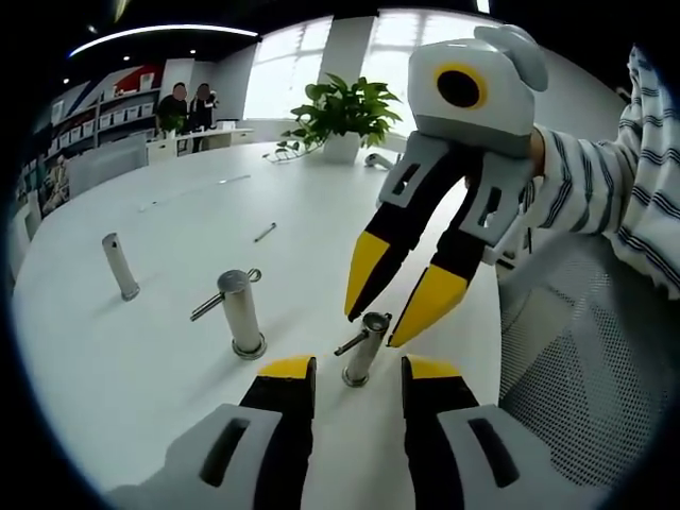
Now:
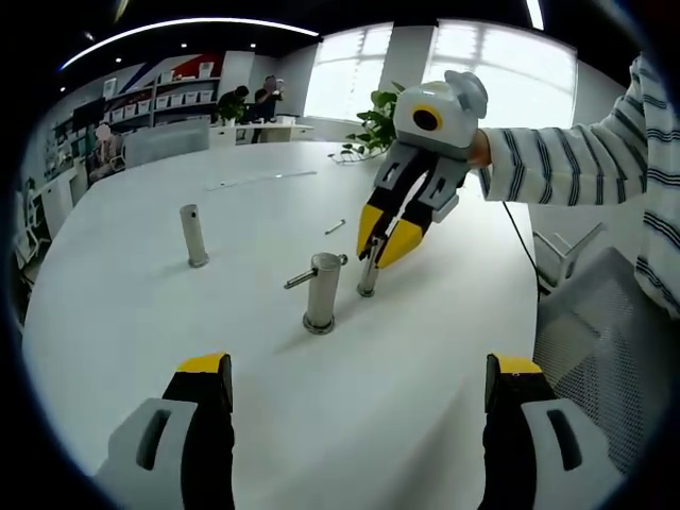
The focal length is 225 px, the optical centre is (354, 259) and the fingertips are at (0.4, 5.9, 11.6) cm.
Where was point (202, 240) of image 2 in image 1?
[129, 270]
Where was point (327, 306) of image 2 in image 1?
[252, 328]
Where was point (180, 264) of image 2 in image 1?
[114, 297]
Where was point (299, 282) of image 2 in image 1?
[205, 310]
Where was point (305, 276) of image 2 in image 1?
[212, 303]
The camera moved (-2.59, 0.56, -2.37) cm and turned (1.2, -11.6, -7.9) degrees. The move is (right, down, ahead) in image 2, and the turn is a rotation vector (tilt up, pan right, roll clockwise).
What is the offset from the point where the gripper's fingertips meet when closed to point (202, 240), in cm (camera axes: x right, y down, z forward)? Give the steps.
In image 1: (129, 270)
Lens distortion: too large to triangulate
Estimated depth: about 19.9 cm
Right of the camera: about -16.2 cm
Down from the camera: about -2.1 cm
Offset = (right, down, depth) - fingertips = (-16.2, -2.1, 19.9) - (0.4, 5.9, 11.6) = (-16.6, -8.0, 8.3) cm
Between the fingers? no
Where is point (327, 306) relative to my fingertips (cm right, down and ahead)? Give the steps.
In image 1: (252, 328)
Lens distortion: too large to triangulate
Estimated depth: about 16.1 cm
Right of the camera = (x - centre x) * depth / focal length = (327 - 354) * 16.1 / 225 = -1.9 cm
Down from the camera = (y - centre y) * depth / focal length = (306 - 259) * 16.1 / 225 = 3.4 cm
Offset = (right, down, depth) - fingertips = (-1.9, 3.4, 16.1) - (0.4, 5.9, 11.6) = (-2.3, -2.5, 4.5) cm
Between the fingers? no
